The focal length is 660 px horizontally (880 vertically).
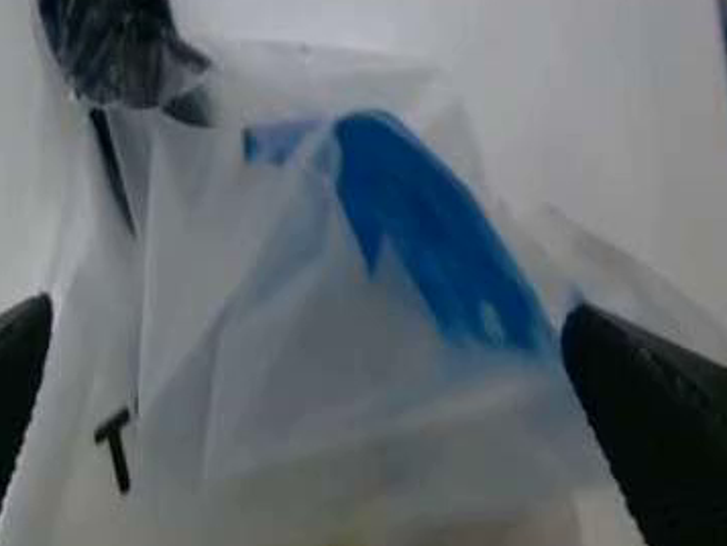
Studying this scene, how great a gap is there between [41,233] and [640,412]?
0.703 feet

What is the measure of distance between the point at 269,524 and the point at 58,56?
179mm

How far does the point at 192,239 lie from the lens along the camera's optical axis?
27.4cm

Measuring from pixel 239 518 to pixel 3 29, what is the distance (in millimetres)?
182

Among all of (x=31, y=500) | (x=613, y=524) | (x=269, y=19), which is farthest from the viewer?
(x=613, y=524)

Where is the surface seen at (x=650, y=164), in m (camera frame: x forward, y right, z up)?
(0.556, 0.216, 0.061)

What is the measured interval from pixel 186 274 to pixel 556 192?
284 mm

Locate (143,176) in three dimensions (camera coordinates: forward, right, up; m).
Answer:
(0.259, -0.089, 0.029)

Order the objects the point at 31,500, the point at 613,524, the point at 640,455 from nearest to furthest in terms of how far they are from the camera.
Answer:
the point at 640,455 < the point at 31,500 < the point at 613,524

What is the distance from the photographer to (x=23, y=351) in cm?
10.2

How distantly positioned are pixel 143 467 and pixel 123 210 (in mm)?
79

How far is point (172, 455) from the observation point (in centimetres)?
26.8

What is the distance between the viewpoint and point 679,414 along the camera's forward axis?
0.102 metres

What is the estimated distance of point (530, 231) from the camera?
1.477 ft

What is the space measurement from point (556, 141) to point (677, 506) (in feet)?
1.270

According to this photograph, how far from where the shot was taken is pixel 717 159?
63.2 cm

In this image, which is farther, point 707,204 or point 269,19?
point 707,204

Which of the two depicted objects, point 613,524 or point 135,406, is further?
point 613,524

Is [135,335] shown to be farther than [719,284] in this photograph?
No

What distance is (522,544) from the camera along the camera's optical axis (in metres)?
0.446

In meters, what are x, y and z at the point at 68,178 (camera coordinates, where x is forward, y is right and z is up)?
(0.248, -0.116, 0.028)

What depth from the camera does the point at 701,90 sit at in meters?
0.606

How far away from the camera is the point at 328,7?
0.336 meters
